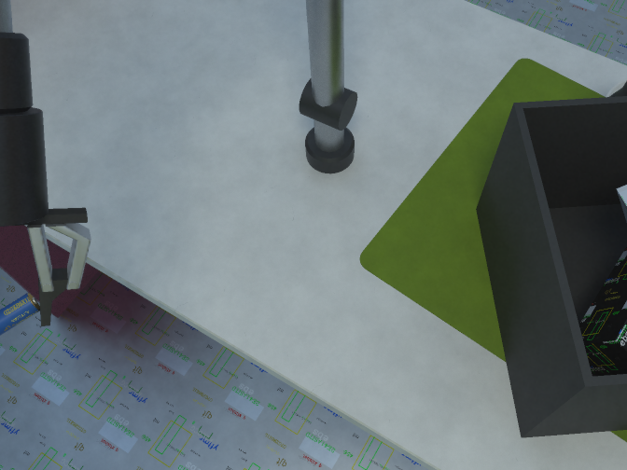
From the lens, the surface at [620, 267] is about 28.0 inches away.
In camera coordinates, the surface at [512, 285] has a depth of 28.0 inches.
Along the camera's viewing axis, the surface at [106, 297] is 68.9 inches out.
The Euclidean distance from the surface at [620, 267] to the surface at [293, 415] measures 40.7 inches.
The real-world distance between the surface at [584, 318] and the surface at [106, 297] is approximately 53.4 inches.
The z-distance from the camera to the surface at [146, 248] is 33.6 inches.
